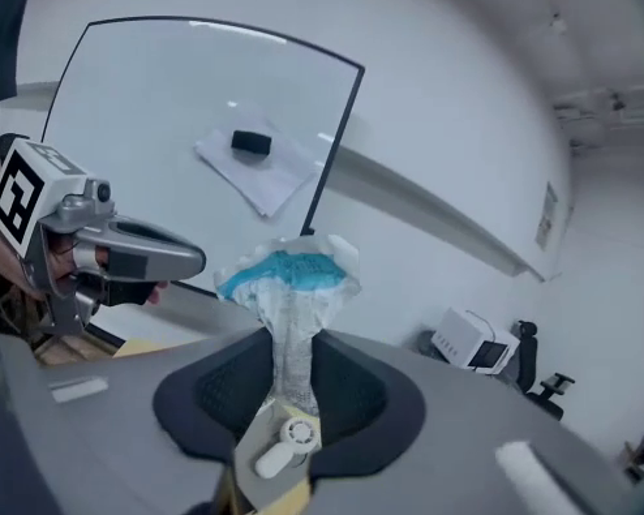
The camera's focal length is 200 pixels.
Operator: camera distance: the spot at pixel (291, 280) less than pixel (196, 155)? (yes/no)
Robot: Yes
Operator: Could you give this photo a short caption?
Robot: A gripper holds a crumpled white and blue item in a white-walled room.
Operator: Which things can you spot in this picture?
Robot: Gripper jaws, crumpled white and blue item, framed board, paper, black block, hand-held device with a square marker, white appliance, black chair
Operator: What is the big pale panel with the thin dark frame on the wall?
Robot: A whiteboard
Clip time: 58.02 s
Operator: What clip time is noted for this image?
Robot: 58.02 s
